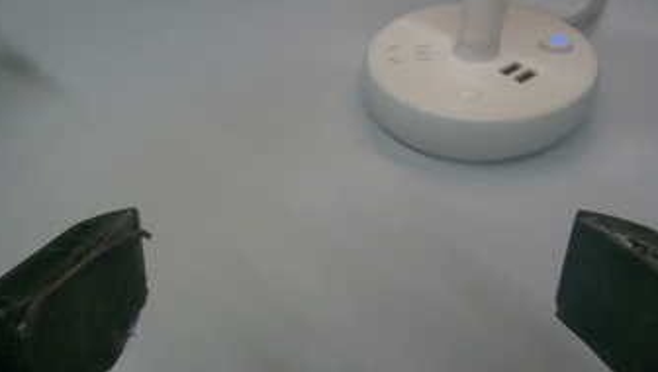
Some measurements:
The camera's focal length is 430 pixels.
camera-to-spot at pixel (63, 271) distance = 6.3 cm
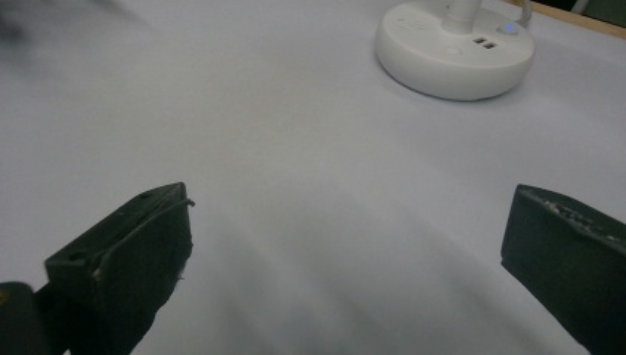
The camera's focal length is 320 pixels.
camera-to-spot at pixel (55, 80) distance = 23.2 cm
